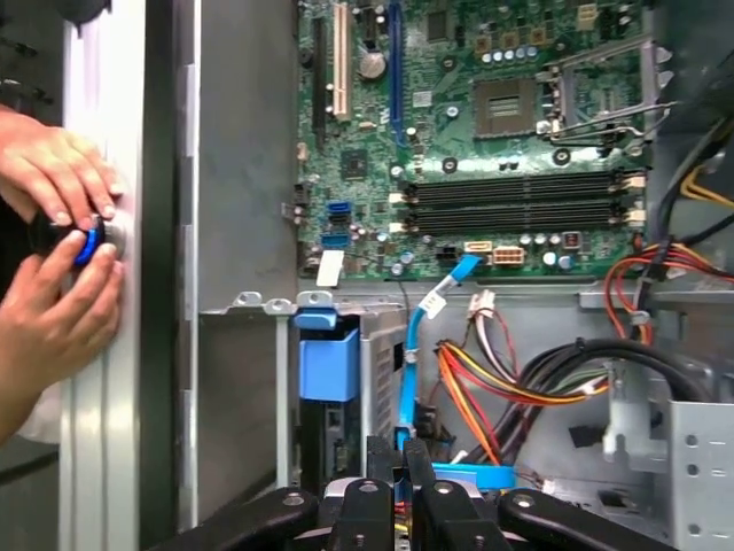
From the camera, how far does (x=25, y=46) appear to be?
1585 millimetres

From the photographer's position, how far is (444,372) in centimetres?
28.1

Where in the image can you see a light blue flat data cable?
(411, 366)

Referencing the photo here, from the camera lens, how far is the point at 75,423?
443 millimetres

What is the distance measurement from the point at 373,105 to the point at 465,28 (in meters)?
0.084

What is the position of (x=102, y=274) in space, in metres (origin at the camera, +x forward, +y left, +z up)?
(0.404, 0.237, 0.006)

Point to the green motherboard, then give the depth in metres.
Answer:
(482,125), 0.318 metres

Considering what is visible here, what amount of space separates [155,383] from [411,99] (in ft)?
0.845

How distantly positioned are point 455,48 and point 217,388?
0.283 m

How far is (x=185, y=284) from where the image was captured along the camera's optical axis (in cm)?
21.0

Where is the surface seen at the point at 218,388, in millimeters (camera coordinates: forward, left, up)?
(261, 86, -62)

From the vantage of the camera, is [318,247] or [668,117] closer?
[668,117]

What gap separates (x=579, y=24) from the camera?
0.301 metres

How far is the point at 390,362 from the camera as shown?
0.247m

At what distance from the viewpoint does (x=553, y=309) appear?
0.313m

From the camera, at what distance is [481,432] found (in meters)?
0.259

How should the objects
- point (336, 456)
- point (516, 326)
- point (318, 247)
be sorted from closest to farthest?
point (336, 456), point (516, 326), point (318, 247)

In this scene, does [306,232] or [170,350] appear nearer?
[170,350]

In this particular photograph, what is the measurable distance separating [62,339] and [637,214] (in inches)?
18.23
